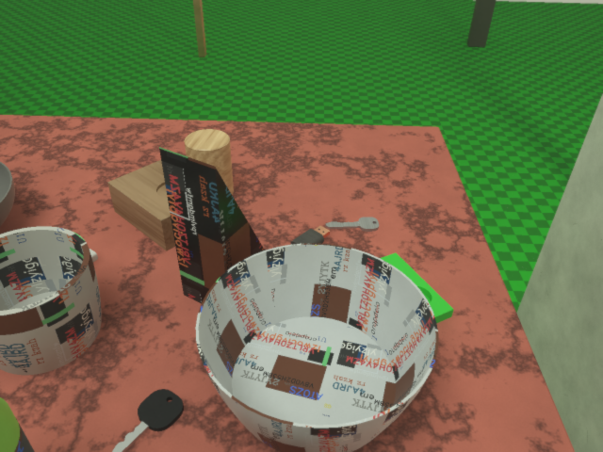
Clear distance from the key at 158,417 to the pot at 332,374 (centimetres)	3 centimetres
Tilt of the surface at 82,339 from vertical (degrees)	9°
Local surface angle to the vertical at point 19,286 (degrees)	8°
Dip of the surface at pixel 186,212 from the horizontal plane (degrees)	90°
